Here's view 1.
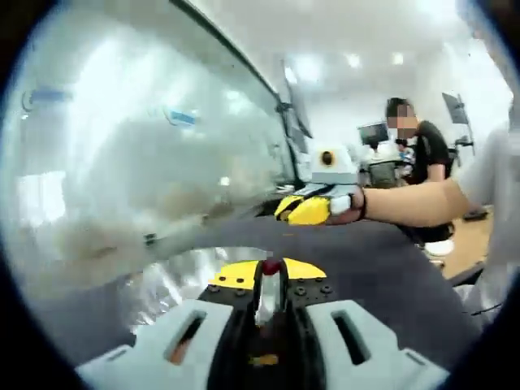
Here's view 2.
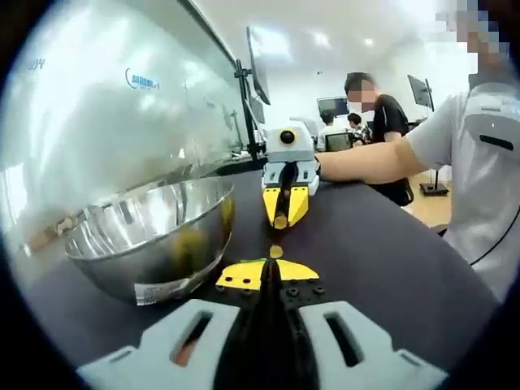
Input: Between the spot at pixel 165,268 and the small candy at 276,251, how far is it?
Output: approx. 14.2 centimetres
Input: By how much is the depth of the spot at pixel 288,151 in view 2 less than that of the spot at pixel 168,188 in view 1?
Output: 33.7 centimetres
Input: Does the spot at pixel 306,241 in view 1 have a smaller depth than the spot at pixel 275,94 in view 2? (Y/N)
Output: Y
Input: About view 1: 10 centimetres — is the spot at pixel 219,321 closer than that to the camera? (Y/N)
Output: Y
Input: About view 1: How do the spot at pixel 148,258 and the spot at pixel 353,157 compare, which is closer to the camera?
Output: the spot at pixel 353,157
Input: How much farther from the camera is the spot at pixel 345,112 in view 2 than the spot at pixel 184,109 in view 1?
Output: 219.1 centimetres
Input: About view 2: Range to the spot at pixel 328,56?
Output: approx. 269.1 centimetres
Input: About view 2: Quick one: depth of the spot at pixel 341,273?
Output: approx. 14.5 centimetres
